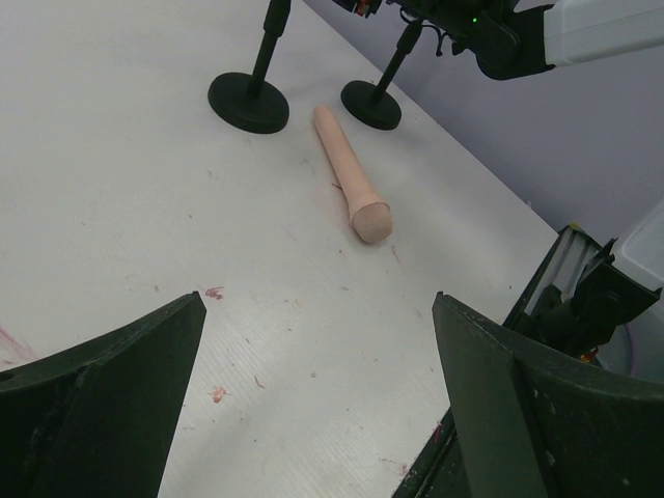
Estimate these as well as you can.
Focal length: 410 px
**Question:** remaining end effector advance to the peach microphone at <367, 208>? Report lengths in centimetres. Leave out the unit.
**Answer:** 26.0

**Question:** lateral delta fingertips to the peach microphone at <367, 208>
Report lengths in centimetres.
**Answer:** 4.5 right

